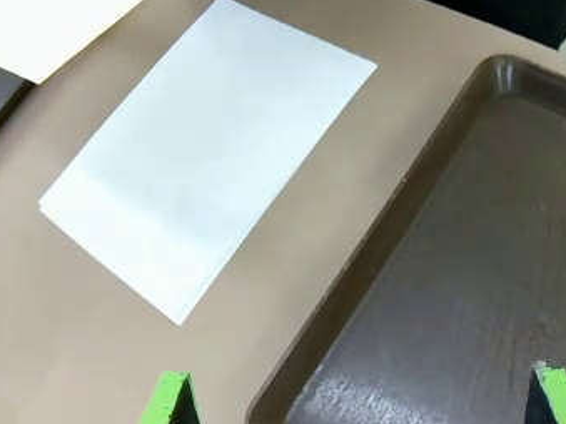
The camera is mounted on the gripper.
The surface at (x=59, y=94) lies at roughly 64 cm from the camera.
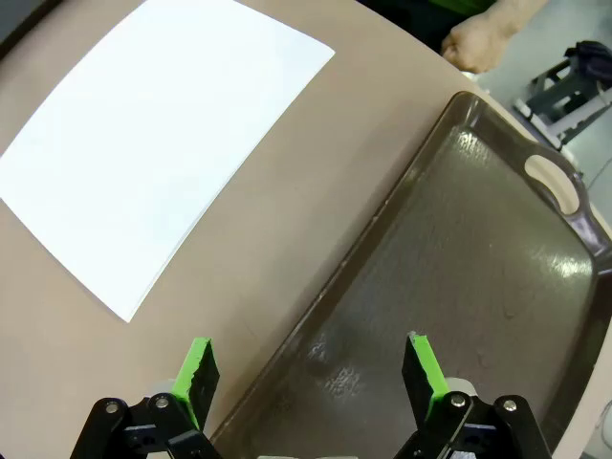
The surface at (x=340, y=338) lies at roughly 24 cm from the camera.
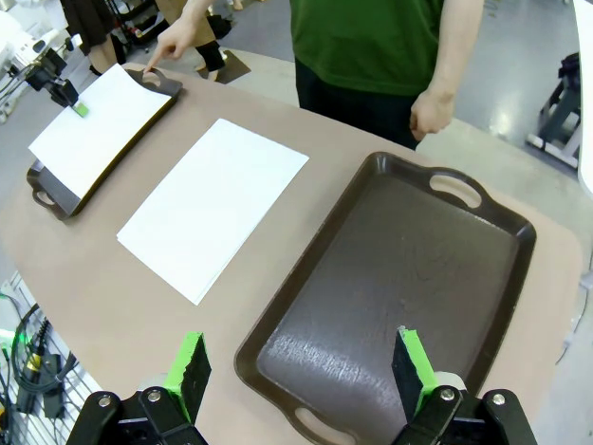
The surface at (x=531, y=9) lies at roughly 225 cm from the camera.
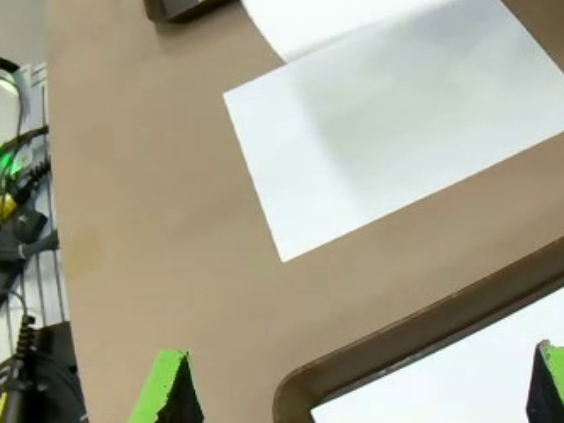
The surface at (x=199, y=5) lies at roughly 66 cm from the camera.
